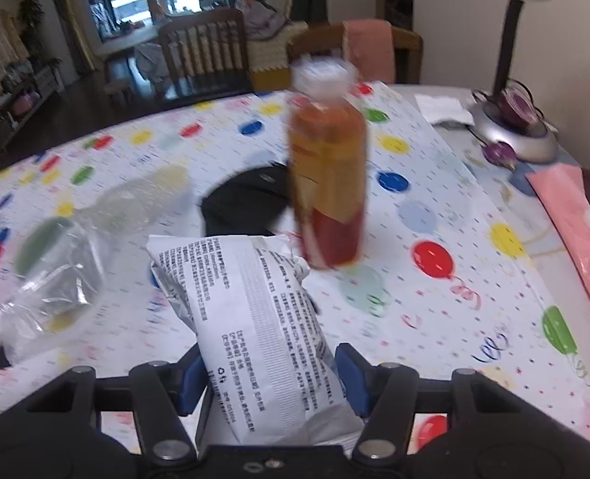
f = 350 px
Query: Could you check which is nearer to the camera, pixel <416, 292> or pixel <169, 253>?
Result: pixel <169, 253>
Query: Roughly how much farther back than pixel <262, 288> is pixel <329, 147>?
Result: 9.5 cm
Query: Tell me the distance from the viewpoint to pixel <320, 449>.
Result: 5.9 cm
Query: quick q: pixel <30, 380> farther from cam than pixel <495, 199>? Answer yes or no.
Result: no
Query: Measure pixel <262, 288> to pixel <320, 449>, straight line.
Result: 8.6 cm
